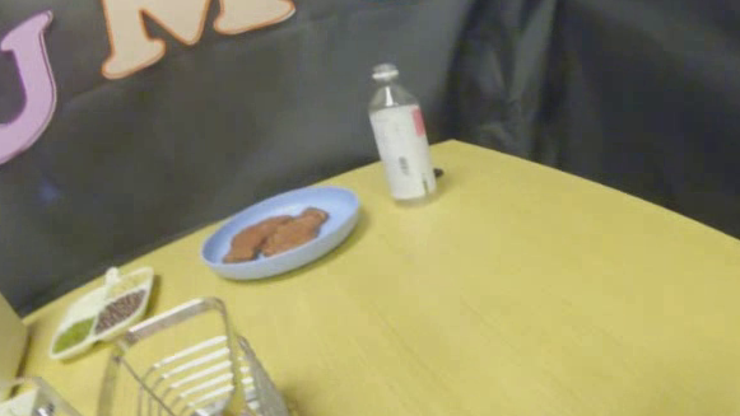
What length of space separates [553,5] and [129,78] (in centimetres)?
97.9

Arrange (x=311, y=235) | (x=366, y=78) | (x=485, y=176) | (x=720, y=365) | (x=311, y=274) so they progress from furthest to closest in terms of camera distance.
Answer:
(x=366, y=78) > (x=485, y=176) > (x=311, y=235) > (x=311, y=274) > (x=720, y=365)

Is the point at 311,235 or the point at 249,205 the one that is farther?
the point at 249,205

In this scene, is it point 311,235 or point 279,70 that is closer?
point 311,235

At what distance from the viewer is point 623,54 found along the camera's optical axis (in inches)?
30.81

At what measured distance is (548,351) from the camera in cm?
23.6

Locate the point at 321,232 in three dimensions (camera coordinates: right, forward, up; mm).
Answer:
(-60, 518, -33)

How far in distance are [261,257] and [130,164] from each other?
0.449 meters

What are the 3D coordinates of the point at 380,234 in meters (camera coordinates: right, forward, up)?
(0.011, 0.477, -0.035)

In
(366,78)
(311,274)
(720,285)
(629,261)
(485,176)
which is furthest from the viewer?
(366,78)

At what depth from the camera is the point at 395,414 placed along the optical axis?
217mm

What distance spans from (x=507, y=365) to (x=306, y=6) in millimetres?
814

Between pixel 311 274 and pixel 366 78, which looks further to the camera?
pixel 366 78

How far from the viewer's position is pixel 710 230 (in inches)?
12.85

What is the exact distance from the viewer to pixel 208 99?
2.444ft

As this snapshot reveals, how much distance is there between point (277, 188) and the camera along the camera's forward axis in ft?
2.752

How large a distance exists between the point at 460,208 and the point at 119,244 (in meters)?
0.675

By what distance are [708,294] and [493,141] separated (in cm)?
75.1

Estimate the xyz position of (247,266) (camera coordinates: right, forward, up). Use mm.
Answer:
(-130, 425, -65)

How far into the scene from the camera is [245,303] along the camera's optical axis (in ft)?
1.300

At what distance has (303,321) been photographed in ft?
1.121

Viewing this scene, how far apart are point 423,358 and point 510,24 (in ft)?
3.086

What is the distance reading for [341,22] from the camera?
30.66 inches
